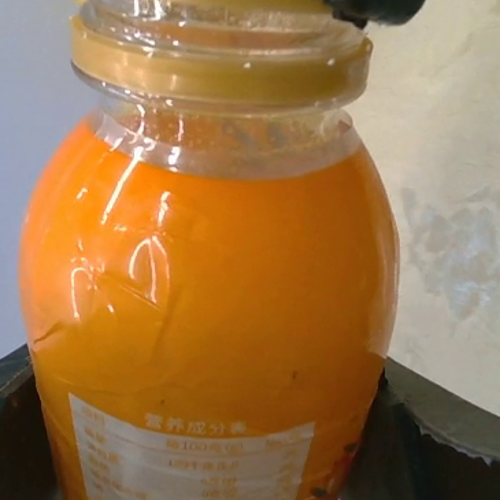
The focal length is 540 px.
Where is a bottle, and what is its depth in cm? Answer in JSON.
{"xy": [210, 241], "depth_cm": 6.7}
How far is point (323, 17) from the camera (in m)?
0.063
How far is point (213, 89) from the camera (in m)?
0.062
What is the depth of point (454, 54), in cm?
42.6
